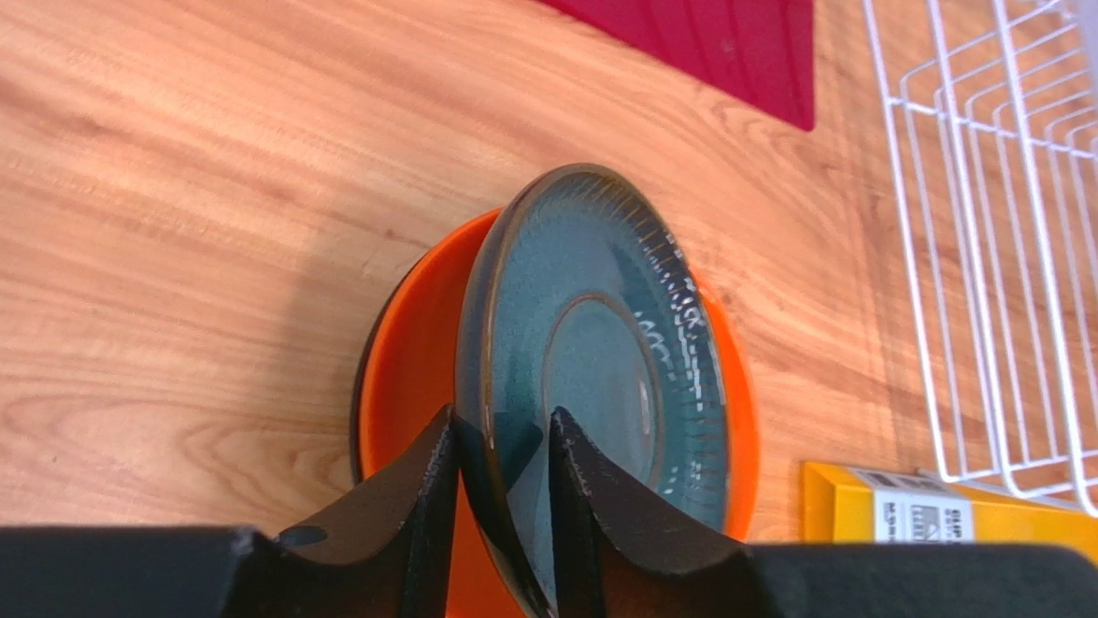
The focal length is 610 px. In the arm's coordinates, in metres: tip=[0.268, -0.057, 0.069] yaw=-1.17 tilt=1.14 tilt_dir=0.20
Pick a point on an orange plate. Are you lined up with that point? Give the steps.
Orange plate: at (407, 364)
Where the gripper would land if lowered straight down: (505, 419)
Error right in the picture ~ -0.016 m
Error up in the picture ~ 0.018 m
Picture right, in the arm's axes = (cos(yaw), sin(yaw)) = (cos(-1.17), sin(-1.17)) = (0.390, -0.921)
Picture up, in the arm's axes = (-sin(yaw), cos(yaw)) = (0.921, 0.390)
Move = error right * picture right + error up * picture up = -0.016 * (0.390, -0.921) + 0.018 * (0.921, 0.390) = (0.010, 0.022) m
New position = tip + move = (0.268, -0.057) + (0.010, 0.022) = (0.278, -0.035) m
Distance to move = sqrt(0.010**2 + 0.022**2) = 0.024 m
Lined up (within 0.02 m)? 0.024 >= 0.02, so no
